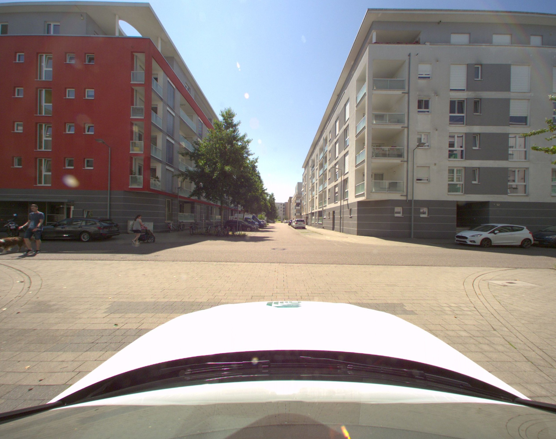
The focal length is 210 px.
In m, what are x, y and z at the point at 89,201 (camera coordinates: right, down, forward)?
(-15.34, -1.48, 17.74)

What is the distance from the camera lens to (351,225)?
2109 centimetres

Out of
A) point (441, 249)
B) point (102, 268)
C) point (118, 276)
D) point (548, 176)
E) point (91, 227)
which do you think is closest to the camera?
point (118, 276)

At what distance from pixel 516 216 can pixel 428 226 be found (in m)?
7.29

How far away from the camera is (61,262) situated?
6.99 meters

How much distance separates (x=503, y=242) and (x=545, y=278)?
10.1m

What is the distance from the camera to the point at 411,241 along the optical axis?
15.0 metres

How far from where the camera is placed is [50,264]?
6.76 m

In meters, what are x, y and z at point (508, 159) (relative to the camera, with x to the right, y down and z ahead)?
(19.01, -4.85, 17.33)

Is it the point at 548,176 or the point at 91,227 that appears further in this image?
the point at 548,176

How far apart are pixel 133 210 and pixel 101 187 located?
9.64 feet

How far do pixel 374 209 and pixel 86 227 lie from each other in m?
20.7

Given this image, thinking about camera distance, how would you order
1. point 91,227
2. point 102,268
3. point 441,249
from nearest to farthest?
1. point 102,268
2. point 441,249
3. point 91,227

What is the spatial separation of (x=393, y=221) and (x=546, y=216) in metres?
12.6

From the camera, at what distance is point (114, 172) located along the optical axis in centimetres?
1775

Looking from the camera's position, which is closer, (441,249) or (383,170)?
(441,249)

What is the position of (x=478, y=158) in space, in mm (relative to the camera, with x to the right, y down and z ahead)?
(16490, -4968, 17364)

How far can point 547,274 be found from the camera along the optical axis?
5.91 m

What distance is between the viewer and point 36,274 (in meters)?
5.72

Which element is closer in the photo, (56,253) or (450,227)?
(56,253)

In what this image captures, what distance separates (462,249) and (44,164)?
1217 inches

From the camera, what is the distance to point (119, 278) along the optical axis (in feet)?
17.5

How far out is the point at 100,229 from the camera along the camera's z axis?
13.3m
